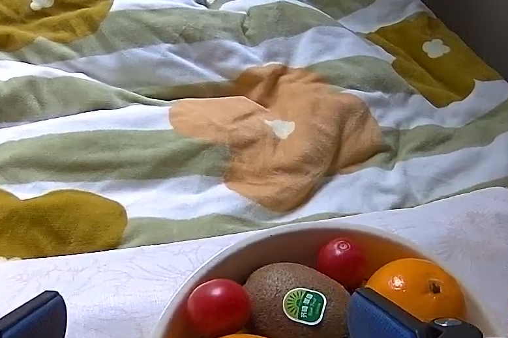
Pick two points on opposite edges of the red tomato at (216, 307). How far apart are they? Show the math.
True size ~ 3.1 cm
Endpoints: (188, 315), (249, 299)
Apparent size = sqrt((249 - 188)**2 + (315 - 299)**2) = 63 px
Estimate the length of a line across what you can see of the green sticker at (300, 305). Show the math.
True size ~ 2.1 cm
Endpoints: (283, 301), (324, 311)
Apparent size = sqrt((324 - 283)**2 + (311 - 301)**2) = 42 px
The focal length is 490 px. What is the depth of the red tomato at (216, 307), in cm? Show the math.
Distance = focal length * true size / apparent size = 490 * 3.1 / 63 = 24.1 cm
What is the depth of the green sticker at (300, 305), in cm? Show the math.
Distance = focal length * true size / apparent size = 490 * 2.1 / 42 = 24.5 cm
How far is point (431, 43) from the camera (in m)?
0.78
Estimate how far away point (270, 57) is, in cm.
72.8
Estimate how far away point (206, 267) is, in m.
0.25
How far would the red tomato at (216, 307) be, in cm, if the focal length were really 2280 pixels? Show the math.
Distance = focal length * true size / apparent size = 2280 * 3.1 / 63 = 112.2 cm
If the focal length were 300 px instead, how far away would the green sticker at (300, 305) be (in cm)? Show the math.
Distance = focal length * true size / apparent size = 300 * 2.1 / 42 = 15.0 cm
